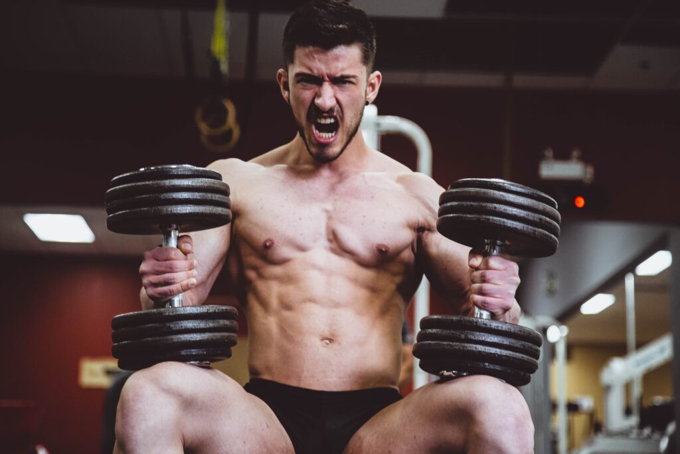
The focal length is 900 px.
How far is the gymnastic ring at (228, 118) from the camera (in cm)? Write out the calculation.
Edge pixels: (194, 117), (236, 117)
Real span ≈ 22.4 cm
Apparent span = 236 − 194 = 42 px
Depth = focal length × real span / apparent span = 900 × 22.4 / 42 = 480.0 cm
